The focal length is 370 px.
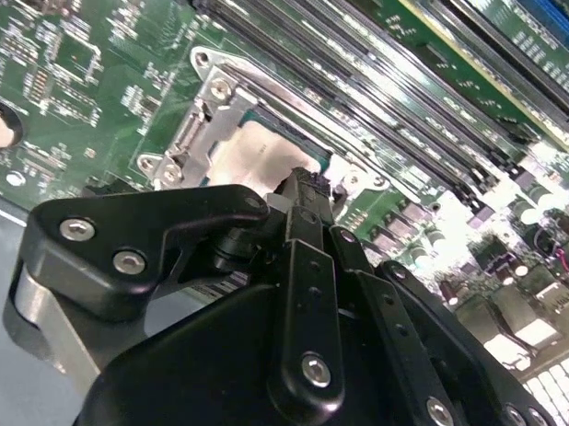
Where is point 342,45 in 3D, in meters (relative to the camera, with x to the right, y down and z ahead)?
(0.023, -0.065, 0.141)

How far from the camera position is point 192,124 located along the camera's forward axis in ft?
0.511

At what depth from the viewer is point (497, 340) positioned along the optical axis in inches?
7.11

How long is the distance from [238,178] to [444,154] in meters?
0.091

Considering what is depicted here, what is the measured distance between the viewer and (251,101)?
0.150m

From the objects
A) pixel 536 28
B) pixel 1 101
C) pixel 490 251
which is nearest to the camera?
pixel 536 28

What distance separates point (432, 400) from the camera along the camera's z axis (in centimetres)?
6.7

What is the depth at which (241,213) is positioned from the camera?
0.338 feet

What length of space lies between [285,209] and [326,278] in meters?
0.043

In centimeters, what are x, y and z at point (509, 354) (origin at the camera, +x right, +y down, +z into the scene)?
(11.4, 7.2, 18.4)

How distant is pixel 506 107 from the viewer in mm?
127

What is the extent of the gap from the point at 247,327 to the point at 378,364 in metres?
0.029

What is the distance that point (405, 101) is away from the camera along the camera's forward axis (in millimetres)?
151

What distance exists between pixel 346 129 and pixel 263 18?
5.5cm

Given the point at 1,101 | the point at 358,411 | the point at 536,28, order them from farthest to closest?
the point at 1,101 > the point at 536,28 > the point at 358,411

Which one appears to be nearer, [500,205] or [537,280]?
[500,205]

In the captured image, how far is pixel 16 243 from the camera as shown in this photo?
0.575 ft

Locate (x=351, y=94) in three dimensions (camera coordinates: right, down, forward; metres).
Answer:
(0.027, -0.049, 0.150)

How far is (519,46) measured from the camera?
0.140 meters

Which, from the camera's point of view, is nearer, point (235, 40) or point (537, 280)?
point (235, 40)

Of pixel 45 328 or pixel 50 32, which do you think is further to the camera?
pixel 50 32
